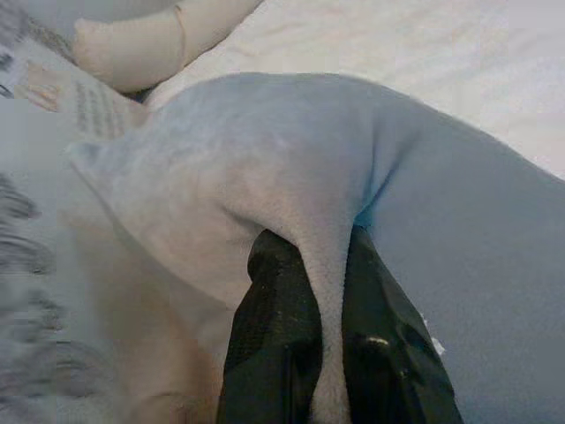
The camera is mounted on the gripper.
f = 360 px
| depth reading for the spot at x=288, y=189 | 80 mm |
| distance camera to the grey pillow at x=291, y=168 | 86 mm |
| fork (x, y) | not in the image |
